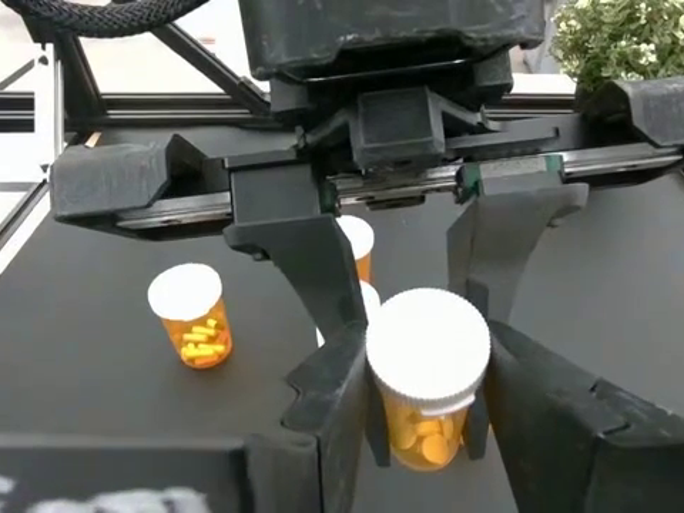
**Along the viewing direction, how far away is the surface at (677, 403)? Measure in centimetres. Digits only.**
30.5

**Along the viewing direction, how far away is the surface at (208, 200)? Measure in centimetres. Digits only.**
13.8

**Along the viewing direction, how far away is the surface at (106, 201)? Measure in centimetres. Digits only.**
11.8

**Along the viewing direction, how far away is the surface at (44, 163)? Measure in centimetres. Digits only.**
53.0

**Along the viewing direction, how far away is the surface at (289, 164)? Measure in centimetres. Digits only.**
12.3

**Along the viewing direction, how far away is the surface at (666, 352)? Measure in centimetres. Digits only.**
33.6

